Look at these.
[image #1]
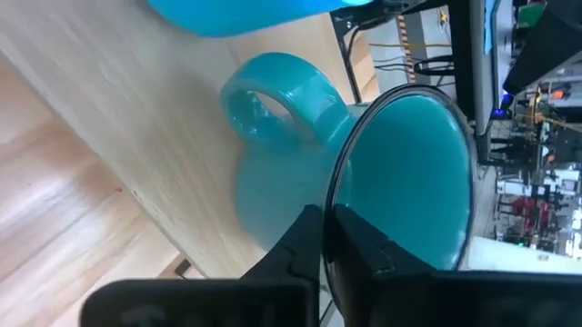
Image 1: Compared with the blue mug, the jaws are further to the left in the image.
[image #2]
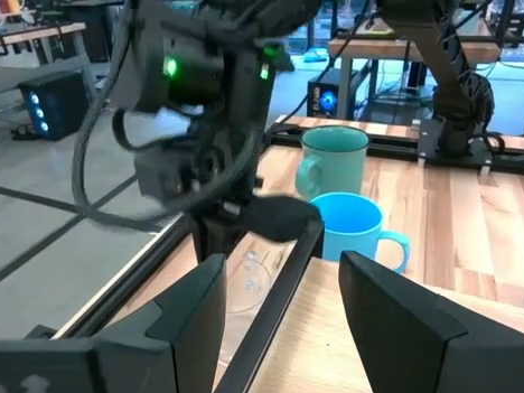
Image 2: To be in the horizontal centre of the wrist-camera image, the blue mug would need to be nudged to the left.
